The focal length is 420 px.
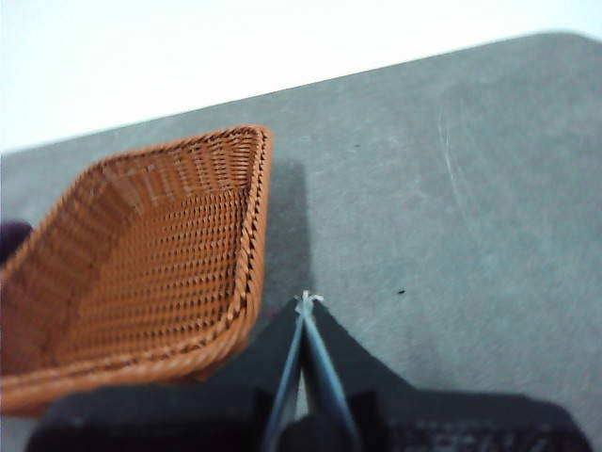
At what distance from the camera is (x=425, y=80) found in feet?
2.02

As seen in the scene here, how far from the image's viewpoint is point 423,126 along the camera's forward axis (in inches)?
19.51

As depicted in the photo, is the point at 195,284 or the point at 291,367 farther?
the point at 195,284

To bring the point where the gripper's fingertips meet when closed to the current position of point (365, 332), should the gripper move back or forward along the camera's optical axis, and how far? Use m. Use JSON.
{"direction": "forward", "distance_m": 0.140}

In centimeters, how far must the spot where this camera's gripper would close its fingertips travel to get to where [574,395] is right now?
16.6

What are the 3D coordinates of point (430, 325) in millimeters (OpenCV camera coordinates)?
(76, 63, 267)

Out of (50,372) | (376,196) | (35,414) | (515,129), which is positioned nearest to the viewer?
(50,372)

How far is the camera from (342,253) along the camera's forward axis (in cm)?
34.2

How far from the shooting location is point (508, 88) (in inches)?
20.71

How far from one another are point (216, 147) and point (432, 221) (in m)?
0.23

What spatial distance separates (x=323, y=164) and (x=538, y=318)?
0.28 meters

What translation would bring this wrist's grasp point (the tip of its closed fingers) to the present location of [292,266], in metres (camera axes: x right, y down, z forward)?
(-0.013, 0.008, 0.210)

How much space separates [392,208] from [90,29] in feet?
1.86

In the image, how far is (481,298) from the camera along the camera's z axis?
275 millimetres

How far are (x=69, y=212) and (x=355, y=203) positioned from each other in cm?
25.8

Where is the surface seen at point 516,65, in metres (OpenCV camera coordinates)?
(0.285, -0.218, 0.584)

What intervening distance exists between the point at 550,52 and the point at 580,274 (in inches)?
17.91

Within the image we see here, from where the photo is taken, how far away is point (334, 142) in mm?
515

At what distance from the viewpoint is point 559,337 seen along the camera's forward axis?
9.45 inches

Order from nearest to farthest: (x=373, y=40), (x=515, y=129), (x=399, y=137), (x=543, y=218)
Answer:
(x=543, y=218) → (x=515, y=129) → (x=399, y=137) → (x=373, y=40)

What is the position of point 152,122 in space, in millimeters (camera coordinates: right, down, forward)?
(-272, -178, 745)

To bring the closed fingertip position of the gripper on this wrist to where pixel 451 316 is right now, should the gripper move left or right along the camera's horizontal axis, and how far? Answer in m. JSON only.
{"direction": "right", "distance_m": 0.091}

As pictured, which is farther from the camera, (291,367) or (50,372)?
(50,372)

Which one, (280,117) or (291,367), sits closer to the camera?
(291,367)

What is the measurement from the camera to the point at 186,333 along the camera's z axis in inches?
11.54

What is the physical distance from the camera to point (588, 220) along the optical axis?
308mm

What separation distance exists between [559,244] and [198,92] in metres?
0.60
